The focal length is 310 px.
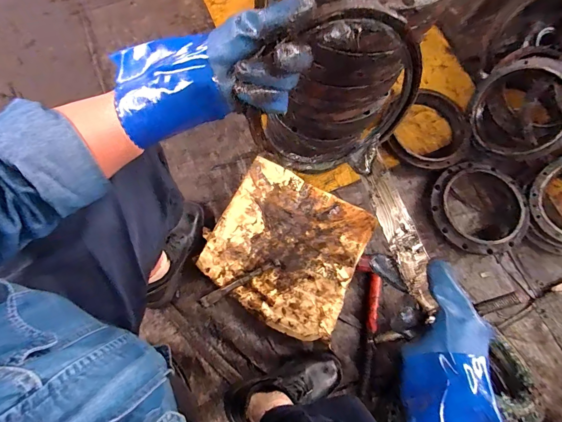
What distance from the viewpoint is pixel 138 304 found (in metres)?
0.46

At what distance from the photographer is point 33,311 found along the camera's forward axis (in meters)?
0.28

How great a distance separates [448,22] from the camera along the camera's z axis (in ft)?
3.05

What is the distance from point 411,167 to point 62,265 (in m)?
0.79

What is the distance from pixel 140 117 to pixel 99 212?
5.03 inches

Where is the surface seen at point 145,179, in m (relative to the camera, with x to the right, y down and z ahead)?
(-0.167, -0.039, 0.387)

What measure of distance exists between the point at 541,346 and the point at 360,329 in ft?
1.40

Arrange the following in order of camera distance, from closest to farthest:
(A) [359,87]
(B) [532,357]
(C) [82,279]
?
(C) [82,279] → (A) [359,87] → (B) [532,357]

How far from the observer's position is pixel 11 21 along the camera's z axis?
96.3 cm

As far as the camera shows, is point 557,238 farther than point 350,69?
Yes

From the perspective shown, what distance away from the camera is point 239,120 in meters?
0.86

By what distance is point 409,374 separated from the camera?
29.9 centimetres

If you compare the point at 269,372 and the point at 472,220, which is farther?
the point at 472,220

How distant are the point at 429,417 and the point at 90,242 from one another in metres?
0.40

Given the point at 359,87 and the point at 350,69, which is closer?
the point at 350,69

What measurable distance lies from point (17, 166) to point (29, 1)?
1.09 m

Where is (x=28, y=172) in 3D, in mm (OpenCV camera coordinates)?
(-223, -34, 277)

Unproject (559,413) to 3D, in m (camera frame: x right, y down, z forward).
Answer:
(0.603, 0.437, 0.678)

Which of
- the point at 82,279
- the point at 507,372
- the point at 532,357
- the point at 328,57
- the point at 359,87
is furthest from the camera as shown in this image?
the point at 532,357

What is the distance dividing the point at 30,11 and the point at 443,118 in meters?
1.30

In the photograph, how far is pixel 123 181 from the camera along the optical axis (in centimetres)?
36.0

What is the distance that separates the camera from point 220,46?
0.28 metres

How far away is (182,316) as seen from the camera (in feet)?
2.45
